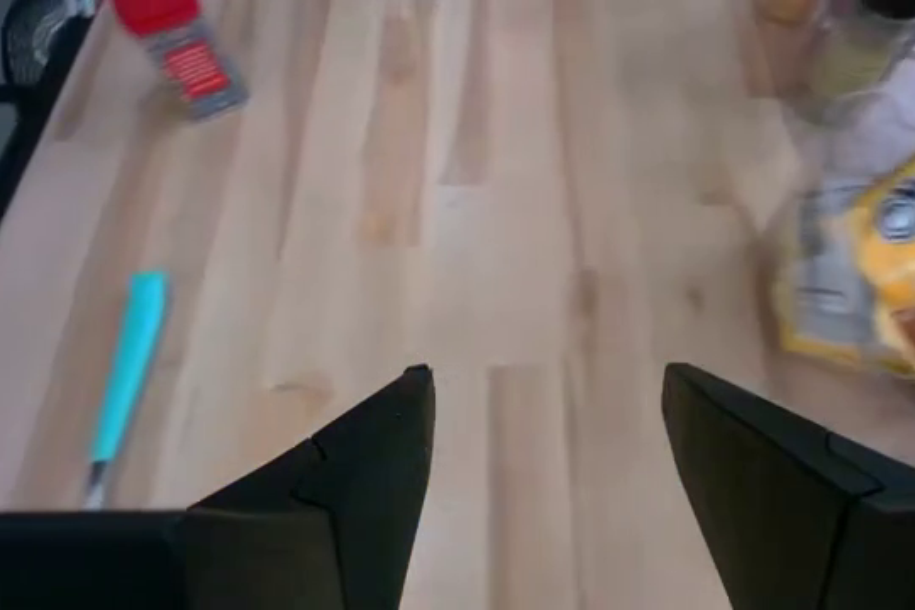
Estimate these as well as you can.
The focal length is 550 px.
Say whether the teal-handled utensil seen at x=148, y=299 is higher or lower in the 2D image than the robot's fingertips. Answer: higher
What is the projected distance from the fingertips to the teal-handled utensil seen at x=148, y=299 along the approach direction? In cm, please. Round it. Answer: 20 cm
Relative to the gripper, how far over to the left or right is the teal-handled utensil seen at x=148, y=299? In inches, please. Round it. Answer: 9 in to the left
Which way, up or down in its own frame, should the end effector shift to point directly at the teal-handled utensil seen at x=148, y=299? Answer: down
